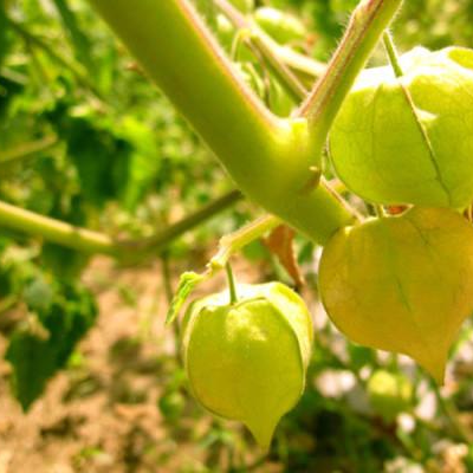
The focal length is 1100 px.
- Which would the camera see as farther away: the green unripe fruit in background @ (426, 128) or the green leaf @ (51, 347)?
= green leaf
